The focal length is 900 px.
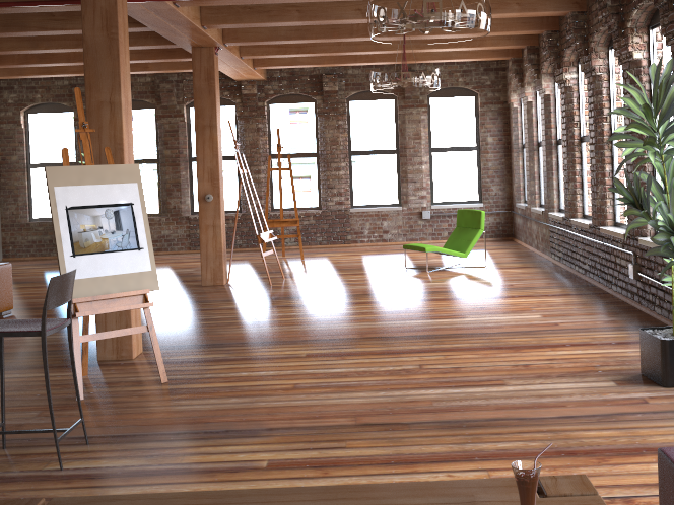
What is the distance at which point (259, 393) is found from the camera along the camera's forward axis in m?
6.09

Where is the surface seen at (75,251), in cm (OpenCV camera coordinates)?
(-180, -1, 632)

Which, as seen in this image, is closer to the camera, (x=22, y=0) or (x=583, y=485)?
(x=583, y=485)

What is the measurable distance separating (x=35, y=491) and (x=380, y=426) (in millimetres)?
1841

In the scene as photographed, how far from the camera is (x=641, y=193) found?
575 cm

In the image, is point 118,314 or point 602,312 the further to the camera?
point 602,312

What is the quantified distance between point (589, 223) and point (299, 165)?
7216 millimetres

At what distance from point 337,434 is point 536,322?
3523 mm

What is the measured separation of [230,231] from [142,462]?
468 inches

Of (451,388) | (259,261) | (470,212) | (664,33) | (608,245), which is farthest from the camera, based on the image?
(259,261)

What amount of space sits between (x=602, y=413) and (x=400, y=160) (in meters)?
11.5

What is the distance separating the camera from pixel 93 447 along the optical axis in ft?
16.8

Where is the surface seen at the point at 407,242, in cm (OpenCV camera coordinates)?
(129, -18, 1645)

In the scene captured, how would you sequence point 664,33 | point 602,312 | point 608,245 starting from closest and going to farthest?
point 664,33 → point 602,312 → point 608,245

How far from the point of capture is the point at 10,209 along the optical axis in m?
16.7

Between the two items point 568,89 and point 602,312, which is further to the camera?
point 568,89

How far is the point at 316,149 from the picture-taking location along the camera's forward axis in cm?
1654

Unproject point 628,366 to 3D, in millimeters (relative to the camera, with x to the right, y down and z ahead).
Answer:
(2050, 801, 6303)

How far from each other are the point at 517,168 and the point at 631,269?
7.40 m

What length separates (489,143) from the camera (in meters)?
16.2

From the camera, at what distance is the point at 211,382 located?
6472mm

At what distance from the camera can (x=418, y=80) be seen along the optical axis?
9.68 meters

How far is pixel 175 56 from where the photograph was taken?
42.5 feet
